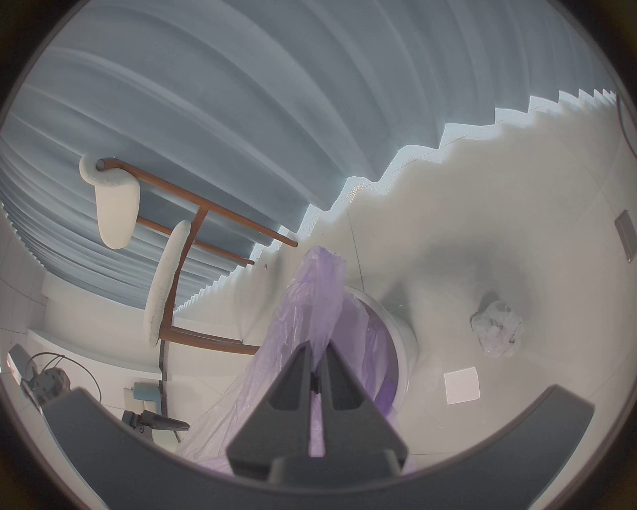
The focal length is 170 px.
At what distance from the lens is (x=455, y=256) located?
12.91 inches

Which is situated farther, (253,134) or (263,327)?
(263,327)

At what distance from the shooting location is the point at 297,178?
1.641ft

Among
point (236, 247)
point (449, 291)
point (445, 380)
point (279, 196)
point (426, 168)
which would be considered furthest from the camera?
point (236, 247)

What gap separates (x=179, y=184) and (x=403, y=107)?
2.243 ft

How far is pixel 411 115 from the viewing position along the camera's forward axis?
1.218 feet

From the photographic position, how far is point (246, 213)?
0.593m

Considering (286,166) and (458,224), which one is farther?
(286,166)

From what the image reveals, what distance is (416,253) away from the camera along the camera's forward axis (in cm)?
40.2

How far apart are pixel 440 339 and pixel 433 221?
0.280 meters

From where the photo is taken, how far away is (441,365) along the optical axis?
27.1 centimetres

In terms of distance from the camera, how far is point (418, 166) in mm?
450

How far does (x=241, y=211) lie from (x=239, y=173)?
0.460ft

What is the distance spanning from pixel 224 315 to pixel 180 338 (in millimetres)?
669

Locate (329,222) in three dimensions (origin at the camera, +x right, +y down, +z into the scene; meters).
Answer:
(0.039, -0.123, 0.627)

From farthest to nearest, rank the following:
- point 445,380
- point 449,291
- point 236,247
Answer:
point 236,247
point 449,291
point 445,380

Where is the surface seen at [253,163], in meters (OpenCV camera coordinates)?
(-0.208, -0.294, 0.493)

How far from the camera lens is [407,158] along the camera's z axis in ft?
1.595

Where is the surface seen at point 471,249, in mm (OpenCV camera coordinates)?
(339, -14, 303)

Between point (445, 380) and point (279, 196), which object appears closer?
point (445, 380)

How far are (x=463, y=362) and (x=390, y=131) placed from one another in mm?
637

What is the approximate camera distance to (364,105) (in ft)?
1.159

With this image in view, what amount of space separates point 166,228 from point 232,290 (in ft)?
1.670
